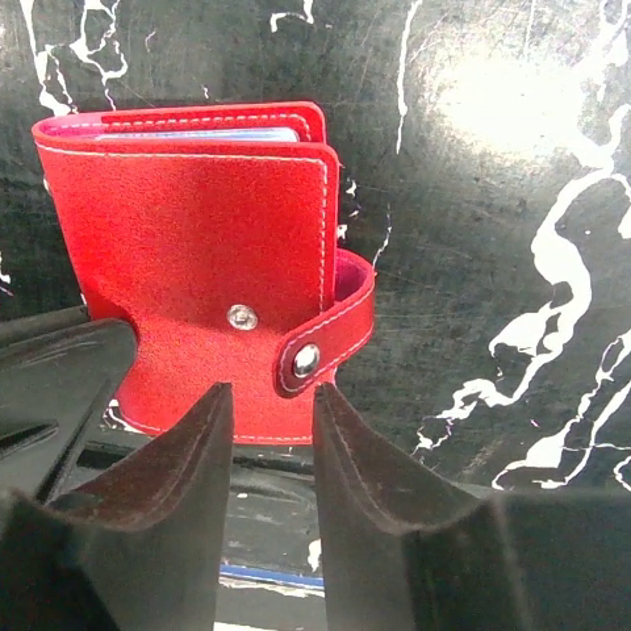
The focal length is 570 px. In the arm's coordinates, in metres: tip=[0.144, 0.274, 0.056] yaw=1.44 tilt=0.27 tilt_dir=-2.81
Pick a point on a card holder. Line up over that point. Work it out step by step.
Card holder: pixel (197, 216)
Going straight down, the gripper lands at: (272, 387)
Gap right in the image: about -0.020 m
Gap up in the image: about 0.040 m
Image right, in the arm's axes = (cos(yaw), sin(yaw)) = (cos(1.44), sin(1.44)) = (0.130, 0.991)
Image up, in the arm's axes = (-sin(yaw), cos(yaw)) = (-0.991, 0.130)
Move = gap right * image right + gap up * image up = -0.020 * (0.130, 0.991) + 0.040 * (-0.991, 0.130) = (-0.042, -0.015) m
New position = tip + move = (0.144, 0.274) + (-0.042, -0.015) = (0.102, 0.259) m
Length of the move = sqrt((-0.042)^2 + (-0.015)^2) = 0.045 m
Lined up already (within 0.02 m)? 0.045 >= 0.02, so no
